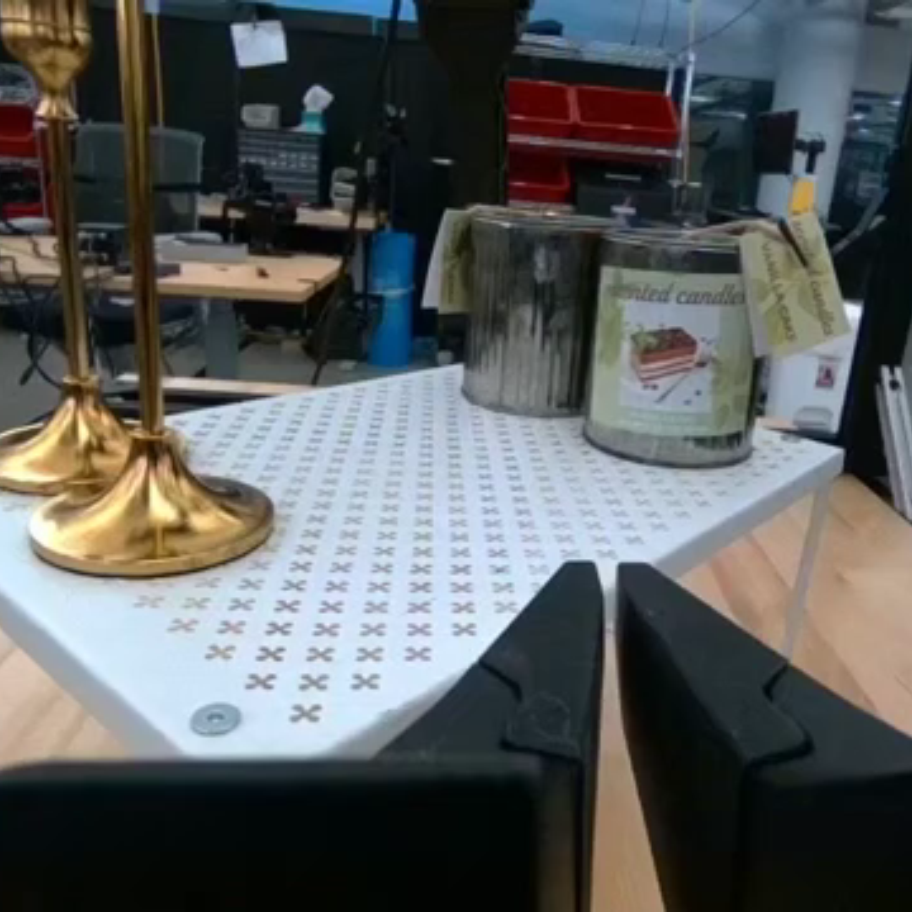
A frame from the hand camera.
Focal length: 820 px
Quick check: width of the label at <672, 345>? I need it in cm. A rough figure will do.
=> 6 cm
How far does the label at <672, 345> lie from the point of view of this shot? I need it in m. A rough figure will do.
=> 0.32 m
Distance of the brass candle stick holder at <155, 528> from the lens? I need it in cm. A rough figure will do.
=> 22 cm
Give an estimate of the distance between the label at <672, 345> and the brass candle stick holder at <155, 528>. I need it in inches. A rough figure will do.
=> 8 in
